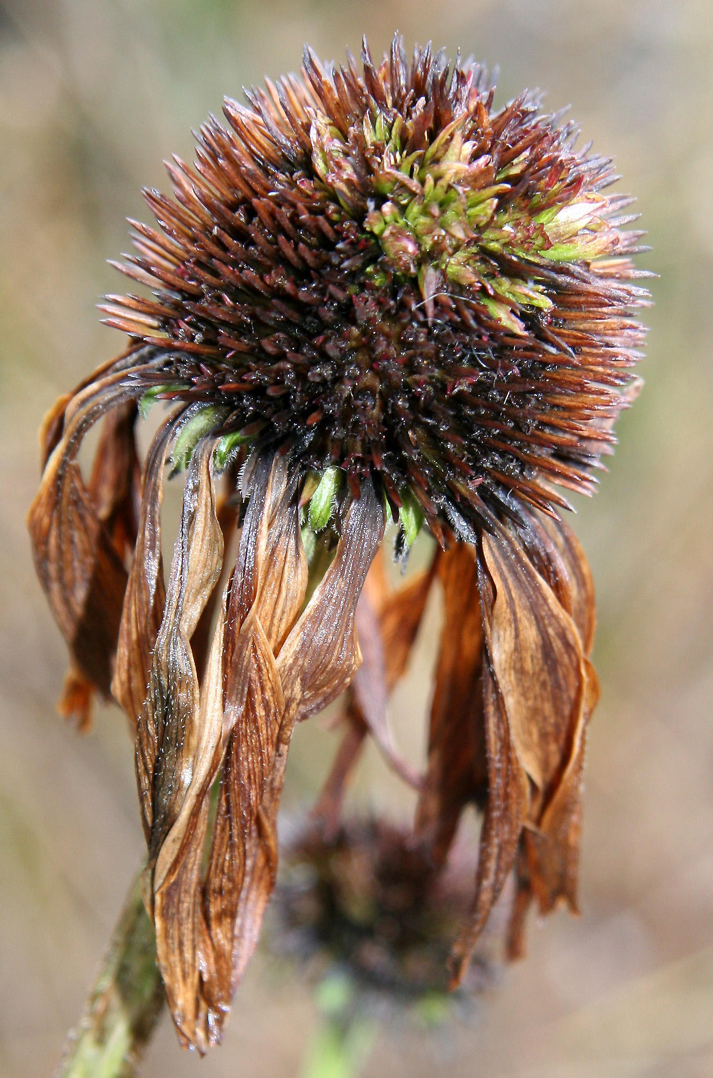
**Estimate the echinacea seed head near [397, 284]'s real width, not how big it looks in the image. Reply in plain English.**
Roughly 33 mm.

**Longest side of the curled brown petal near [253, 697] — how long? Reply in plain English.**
Estimated 38 mm.

